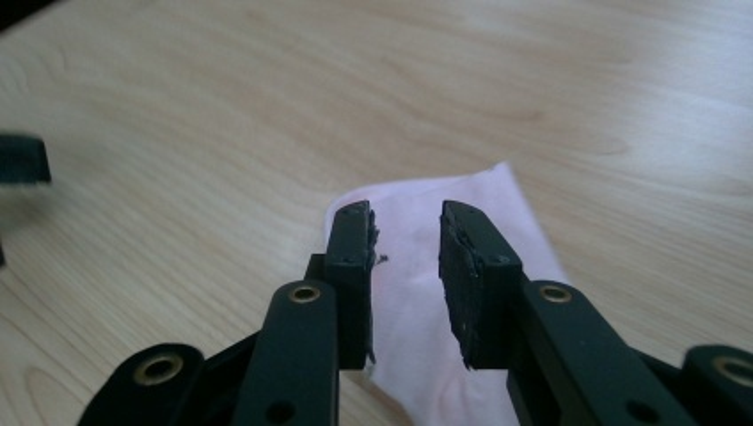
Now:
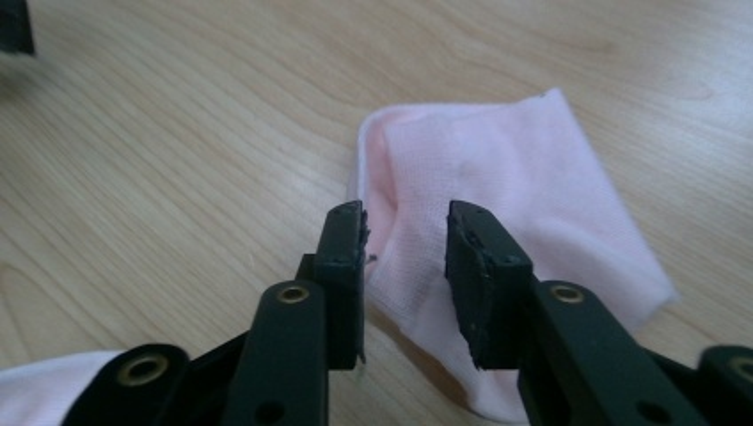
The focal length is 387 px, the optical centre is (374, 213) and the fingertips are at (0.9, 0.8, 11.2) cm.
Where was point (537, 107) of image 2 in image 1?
[486, 180]
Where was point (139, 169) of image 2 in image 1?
[143, 268]
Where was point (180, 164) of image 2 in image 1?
[178, 260]
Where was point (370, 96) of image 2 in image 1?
[336, 182]
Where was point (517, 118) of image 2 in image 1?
[470, 190]
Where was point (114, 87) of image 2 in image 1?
[120, 197]
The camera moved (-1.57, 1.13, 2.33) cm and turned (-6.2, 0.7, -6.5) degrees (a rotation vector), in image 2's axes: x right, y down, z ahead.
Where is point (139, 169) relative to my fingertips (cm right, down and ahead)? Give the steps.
Same point in image 1: (143, 268)
Lens distortion: small
With the camera's turn undone = (143, 268) rotated by (6.2, -0.7, 6.5) degrees = (136, 199)
Shift in y = 199 − 169 = 30 px
Pixels from centre = 199 − 213 = -14 px
Depth = (focal length × move down − pixels from centre × move ahead) ÷ shift = (387 × 1.13 − (-14) × 2.33) ÷ 30 = (437.31 − (-32.62)) ÷ 30 = 469.93 ÷ 30 = 15.7 cm
Right of the camera = (x − centre x) × depth ÷ focal length = (139 − 374) × 15.7 ÷ 387 = -9.5 cm
Down from the camera = (y − centre y) × depth ÷ focal length = (169 − 213) × 15.7 ÷ 387 = -1.8 cm
Offset = (right, down, depth) − fingertips = (-9.5, -1.8, 15.7) − (0.9, 0.8, 11.2) = (-10.4, -2.6, 4.5) cm
Between the fingers? no
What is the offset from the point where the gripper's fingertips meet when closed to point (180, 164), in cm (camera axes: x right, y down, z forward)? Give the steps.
Same point in image 1: (178, 260)
Lens distortion: small
With the camera's turn undone = (178, 260) rotated by (6.2, -0.7, 6.5) degrees = (171, 195)
Shift in y = 195 − 164 = 31 px
Pixels from centre = 195 − 213 = -18 px
Depth = (focal length × move down − pixels from centre × move ahead) ÷ shift = (387 × 1.13 − (-18) × 2.33) ÷ 31 = (437.31 − (-41.94)) ÷ 31 = 479.25 ÷ 31 = 15.5 cm
Right of the camera = (x − centre x) × depth ÷ focal length = (180 − 374) × 15.5 ÷ 387 = -7.8 cm
Down from the camera = (y − centre y) × depth ÷ focal length = (164 − 213) × 15.5 ÷ 387 = -2.0 cm
Offset = (right, down, depth) − fingertips = (-7.8, -2.0, 15.5) − (0.9, 0.8, 11.2) = (-8.7, -2.8, 4.3) cm
Between the fingers? no
